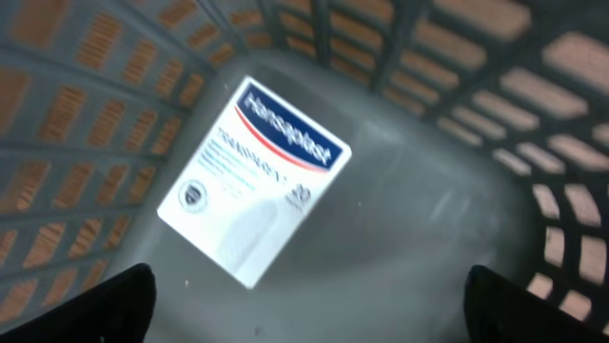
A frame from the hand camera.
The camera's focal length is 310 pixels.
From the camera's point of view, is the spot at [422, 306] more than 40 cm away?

Nope.

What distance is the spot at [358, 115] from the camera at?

Roughly 20.3 cm.

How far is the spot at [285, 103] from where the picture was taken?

Somewhere near 20.8 cm.

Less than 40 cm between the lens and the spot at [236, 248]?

Yep.

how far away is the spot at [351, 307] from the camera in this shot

I'd say 21.2 cm.

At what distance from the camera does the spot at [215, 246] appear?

Its depth is about 21.8 cm.

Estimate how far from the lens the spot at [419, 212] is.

The camera is 20.4 cm from the spot at [419, 212].

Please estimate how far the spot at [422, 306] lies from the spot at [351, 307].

Roughly 4.6 cm in a straight line.

